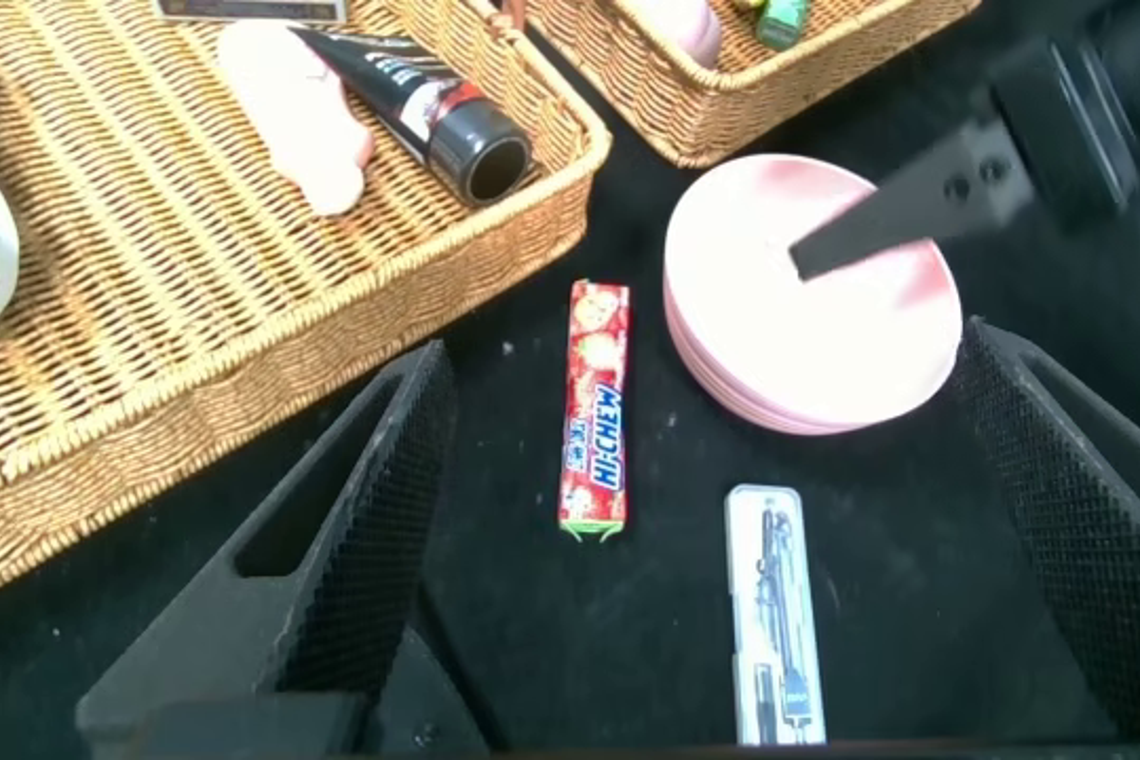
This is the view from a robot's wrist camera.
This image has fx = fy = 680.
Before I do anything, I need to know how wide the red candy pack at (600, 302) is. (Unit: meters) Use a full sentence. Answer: Side to side, the width of the red candy pack at (600, 302) is about 0.025 meters.
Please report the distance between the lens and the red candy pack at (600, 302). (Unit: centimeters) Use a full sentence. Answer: From the lens, the red candy pack at (600, 302) is about 34.7 centimeters away.
